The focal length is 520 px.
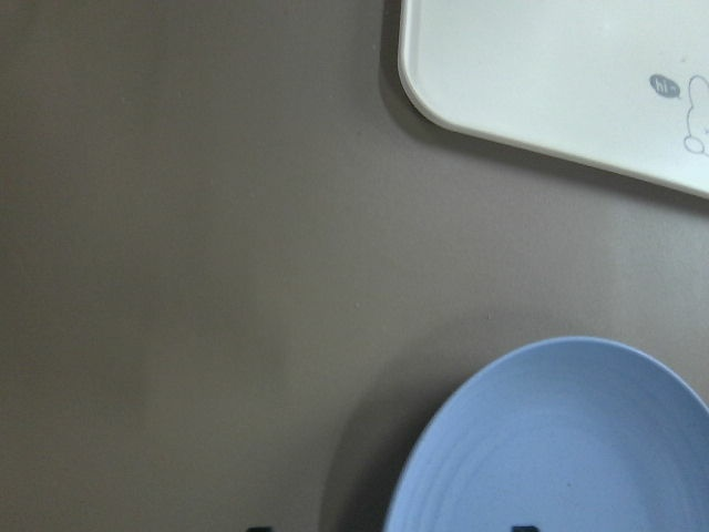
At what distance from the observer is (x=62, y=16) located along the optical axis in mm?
244

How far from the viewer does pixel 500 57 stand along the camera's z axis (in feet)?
1.08

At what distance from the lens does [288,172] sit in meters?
0.27

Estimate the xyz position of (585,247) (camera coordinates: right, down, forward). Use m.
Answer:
(0.148, -0.014, 0.331)

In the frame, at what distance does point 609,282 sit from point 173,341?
0.27 meters

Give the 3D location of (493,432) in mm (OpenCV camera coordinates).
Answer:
(71, 84, 266)

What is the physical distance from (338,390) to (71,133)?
0.578ft

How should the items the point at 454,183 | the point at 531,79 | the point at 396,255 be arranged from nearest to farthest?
the point at 396,255 → the point at 454,183 → the point at 531,79

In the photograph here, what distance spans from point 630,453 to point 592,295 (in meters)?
0.10

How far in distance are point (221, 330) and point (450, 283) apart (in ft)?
0.42

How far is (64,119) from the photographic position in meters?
0.24

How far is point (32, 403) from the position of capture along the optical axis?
215 millimetres

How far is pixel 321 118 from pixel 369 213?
59mm

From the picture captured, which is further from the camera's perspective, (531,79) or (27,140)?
(531,79)

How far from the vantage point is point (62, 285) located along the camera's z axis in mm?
227

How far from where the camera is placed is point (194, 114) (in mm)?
261

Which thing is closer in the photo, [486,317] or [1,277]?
[1,277]

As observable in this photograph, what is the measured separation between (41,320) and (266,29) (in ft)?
0.61

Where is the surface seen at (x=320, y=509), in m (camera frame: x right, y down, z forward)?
(-0.016, 0.114, 0.244)

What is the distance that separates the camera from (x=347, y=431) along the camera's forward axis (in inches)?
10.08

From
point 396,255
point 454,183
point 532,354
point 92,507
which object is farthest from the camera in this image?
point 454,183

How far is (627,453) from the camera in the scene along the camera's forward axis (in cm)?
29.6
